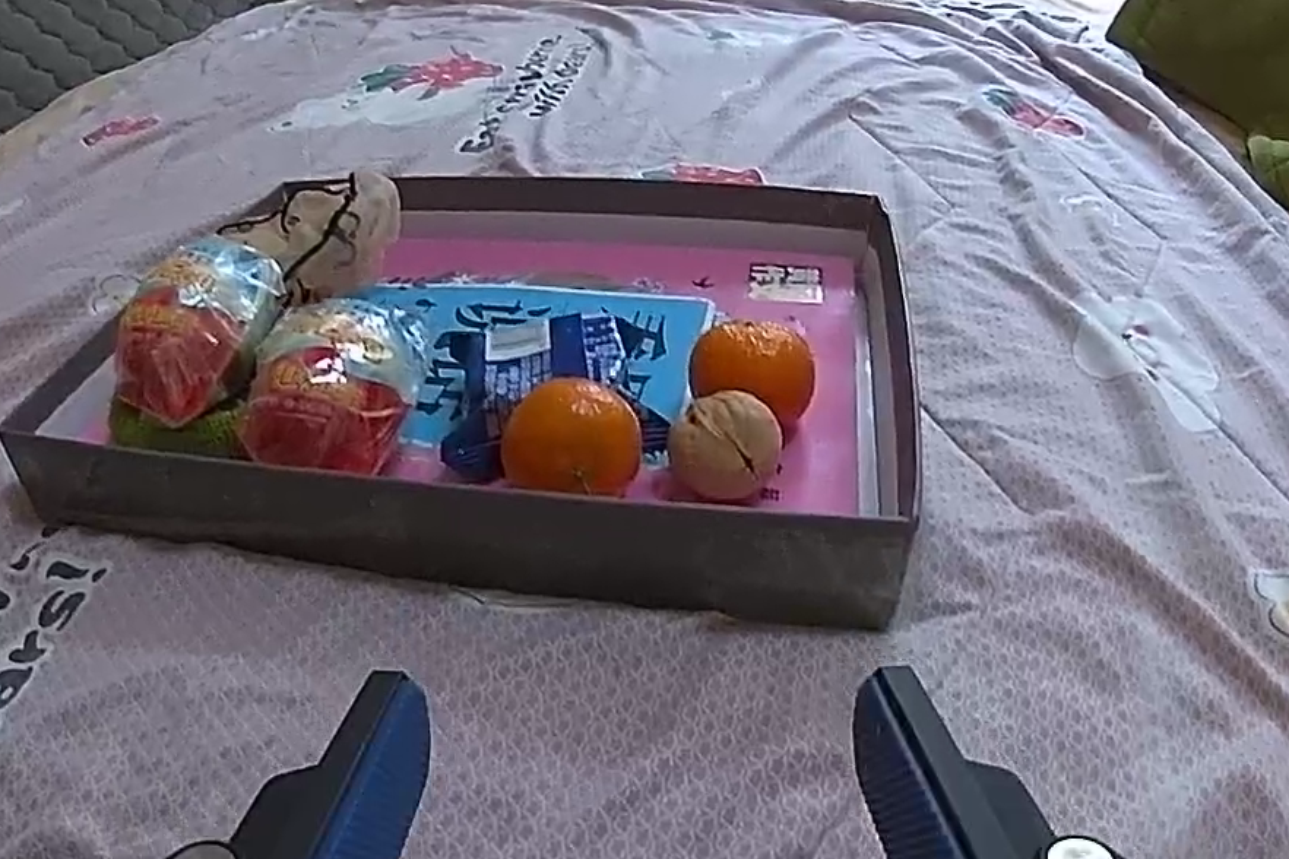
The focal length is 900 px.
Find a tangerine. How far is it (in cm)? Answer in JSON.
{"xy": [570, 438], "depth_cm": 24.4}
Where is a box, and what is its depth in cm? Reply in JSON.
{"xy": [830, 564], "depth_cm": 22.2}
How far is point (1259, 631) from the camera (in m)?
0.21
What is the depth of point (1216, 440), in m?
0.28
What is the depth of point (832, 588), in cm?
22.6
